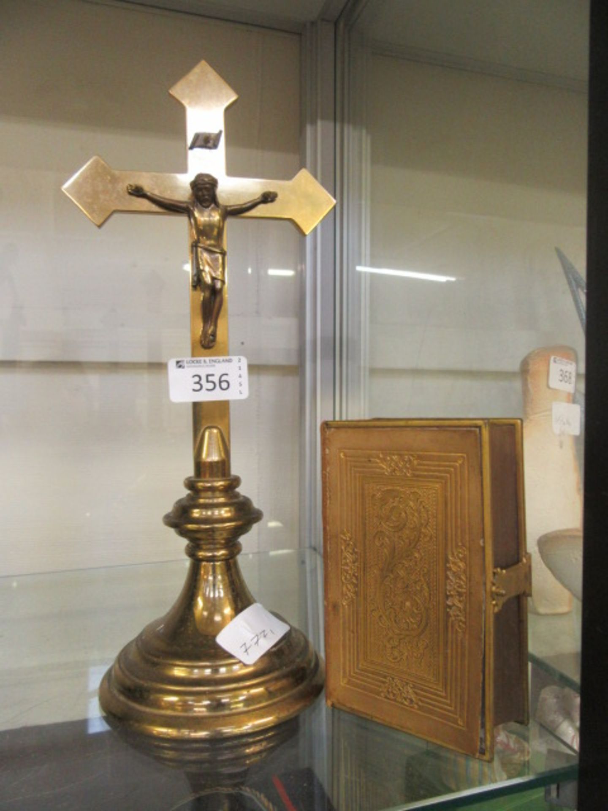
1. Not the length, the width: how wide is the brass cross near (231,191)?
a: 12.3 cm b: 22.9 cm
a
2. Could you check which is nearer to the camera, the gilt book cover near (425,575) or the brass cross near (231,191)?
a: the gilt book cover b: the brass cross
a
3. What's the actual width across the crucifix base near (187,633)?
a: 32.8 cm b: 8.7 cm c: 16.9 cm
b
4. Longest side of the crucifix base near (187,633) — how long?
a: 14.8 cm b: 37.8 cm c: 23.6 cm
a
